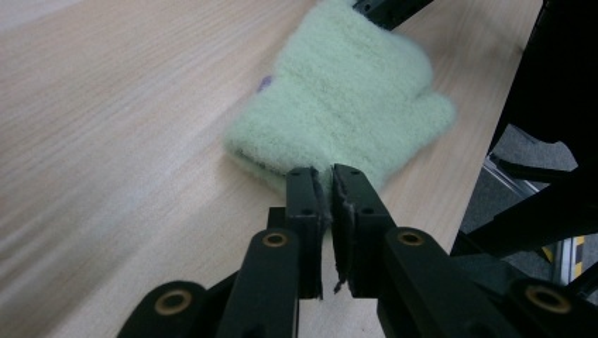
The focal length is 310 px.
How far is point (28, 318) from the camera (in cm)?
8.1
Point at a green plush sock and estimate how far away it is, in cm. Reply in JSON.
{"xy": [350, 109], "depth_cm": 12.0}
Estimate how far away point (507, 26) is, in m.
0.250
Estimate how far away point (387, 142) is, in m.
0.121
